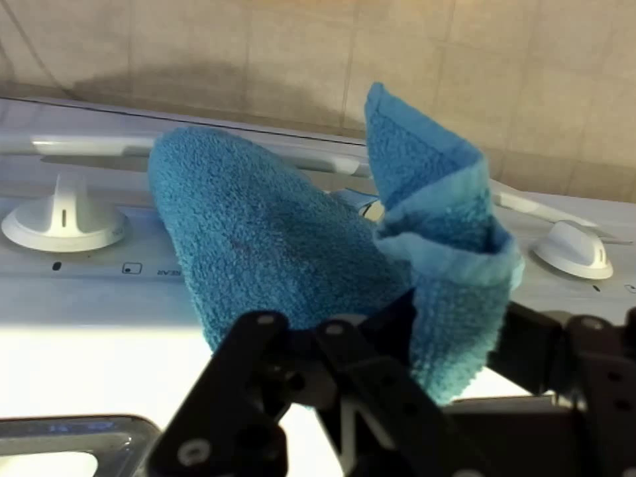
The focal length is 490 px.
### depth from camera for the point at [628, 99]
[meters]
About 1.270 m from the camera.

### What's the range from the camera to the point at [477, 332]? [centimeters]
It's 13.4 cm away.

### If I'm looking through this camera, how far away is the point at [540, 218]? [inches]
Roughly 16.8 in.

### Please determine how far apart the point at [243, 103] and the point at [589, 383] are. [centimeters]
It comes to 109.9 cm.

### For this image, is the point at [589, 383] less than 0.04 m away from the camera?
no

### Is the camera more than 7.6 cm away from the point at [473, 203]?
yes

